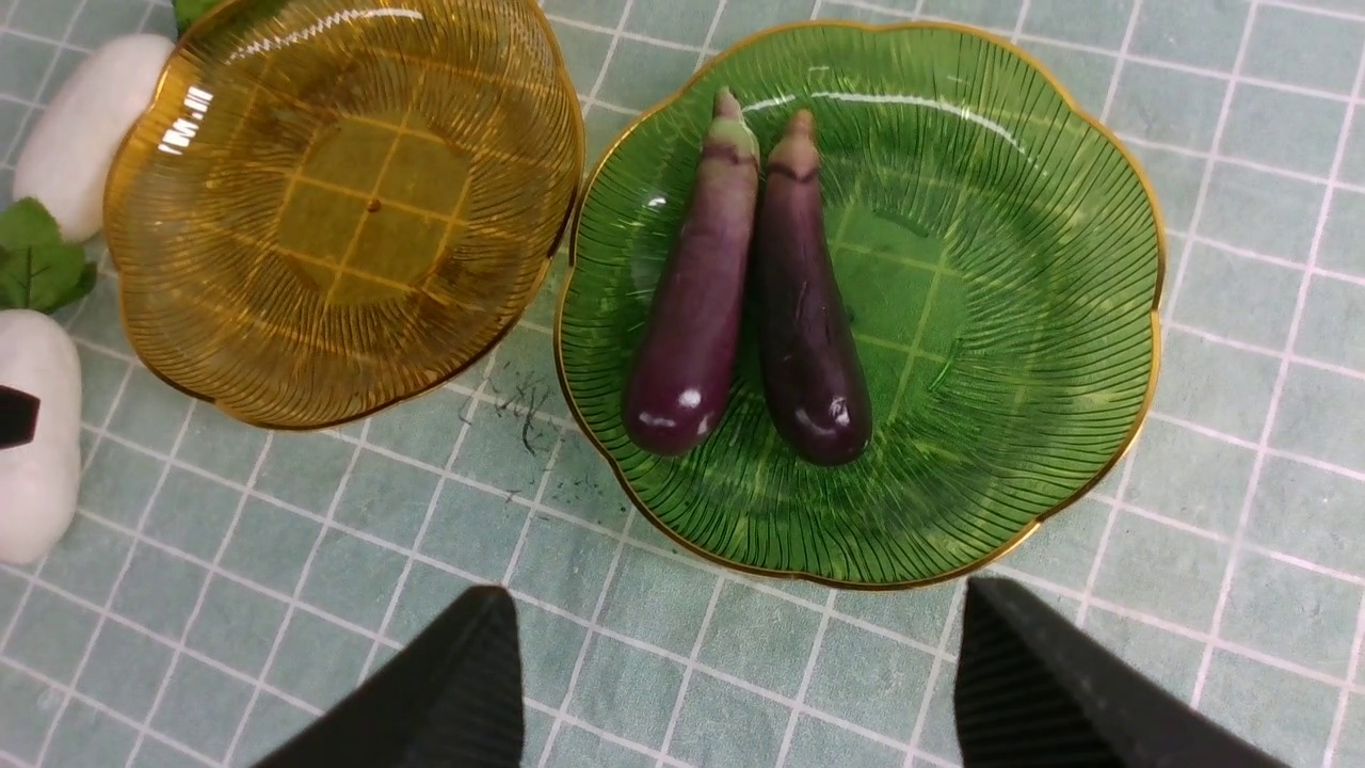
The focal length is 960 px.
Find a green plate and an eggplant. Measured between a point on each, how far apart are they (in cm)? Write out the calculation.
Green plate: at (993, 217), depth ≈ 43.0 cm
Eggplant: at (675, 398), depth ≈ 39.7 cm
Difference across the image ≈ 16.2 cm
Depth difference = 43.0 - 39.7 = 3.3 cm
Total distance = √(difference across the image² + depth difference²) = √(16.2² + 3.3²) = 16.5 cm
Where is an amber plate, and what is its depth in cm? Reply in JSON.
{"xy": [348, 172], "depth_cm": 50.7}
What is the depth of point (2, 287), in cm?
49.4
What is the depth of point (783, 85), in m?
0.434
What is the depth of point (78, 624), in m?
0.478
